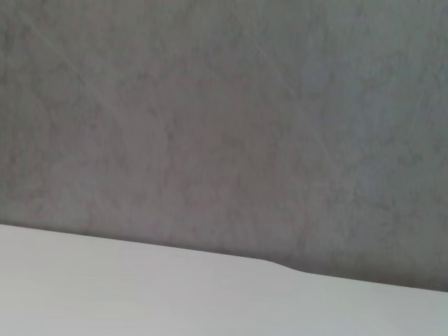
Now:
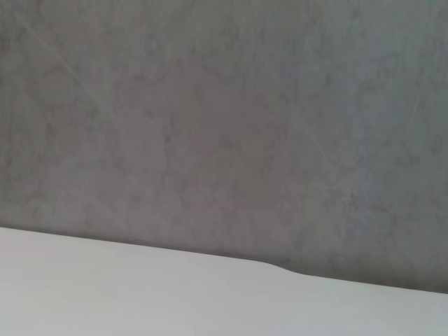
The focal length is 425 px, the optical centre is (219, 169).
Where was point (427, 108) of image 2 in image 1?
[430, 107]
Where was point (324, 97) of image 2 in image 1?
[327, 96]
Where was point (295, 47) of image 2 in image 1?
[298, 46]
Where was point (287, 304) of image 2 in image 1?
[289, 301]
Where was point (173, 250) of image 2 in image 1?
[176, 248]
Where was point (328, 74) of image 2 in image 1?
[331, 73]
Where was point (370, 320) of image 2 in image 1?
[373, 318]
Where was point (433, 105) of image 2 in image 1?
[436, 104]
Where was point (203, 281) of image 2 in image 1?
[206, 279]
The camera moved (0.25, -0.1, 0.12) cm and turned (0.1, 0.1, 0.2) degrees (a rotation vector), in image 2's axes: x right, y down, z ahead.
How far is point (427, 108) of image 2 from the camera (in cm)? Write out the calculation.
Same point in image 1: (430, 107)
Lens distortion: small
Without the rotation = (430, 107) rotated by (-0.1, -0.1, -0.2) degrees = (429, 107)
Disparity in x = 429 - 427 = 2 px, too small to triangulate
Estimated depth: about 54.2 cm
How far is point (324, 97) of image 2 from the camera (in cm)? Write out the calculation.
Same point in image 1: (327, 96)
Lens distortion: small
Without the rotation = (327, 96) rotated by (-0.1, -0.1, -0.2) degrees = (326, 96)
Disparity in x = 326 - 324 = 2 px, too small to triangulate
Estimated depth: about 54.4 cm
